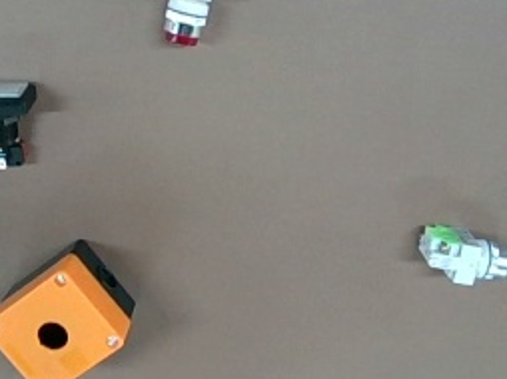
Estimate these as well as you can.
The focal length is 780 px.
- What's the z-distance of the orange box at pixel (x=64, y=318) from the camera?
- That's 54.4 centimeters.
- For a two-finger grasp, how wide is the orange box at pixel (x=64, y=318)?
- About 9.6 centimeters, judging by the image.
